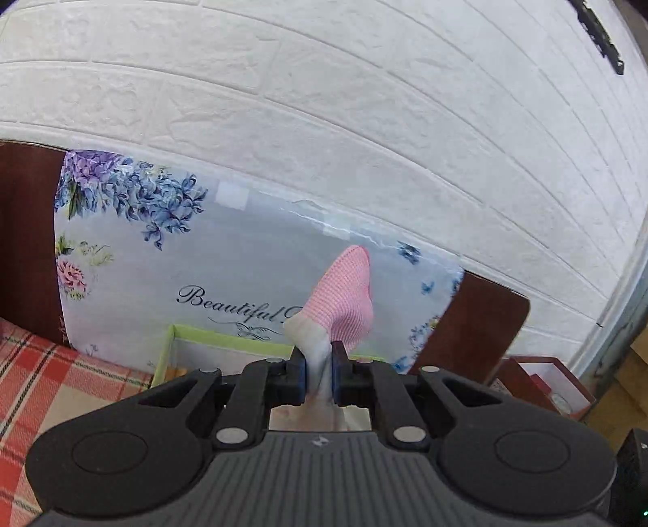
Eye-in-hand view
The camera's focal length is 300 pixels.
<question>What's the z-distance of the spot at pixel (310, 283) from the camera, in inches? Use a full sentence.</question>
<answer>The spot at pixel (310, 283) lies at roughly 12.6 inches from the camera.</answer>
<question>Looking at this photo, is the spot at pixel (83, 161) or the spot at pixel (333, 346) farther from where the picture was taken? Use a full sentence.</question>
<answer>Depth comparison of the spot at pixel (83, 161) and the spot at pixel (333, 346): the farther is the spot at pixel (83, 161).</answer>
<question>Is the spot at pixel (564, 338) at a shallower depth than the spot at pixel (528, 118)? Yes or no?</question>
<answer>No</answer>
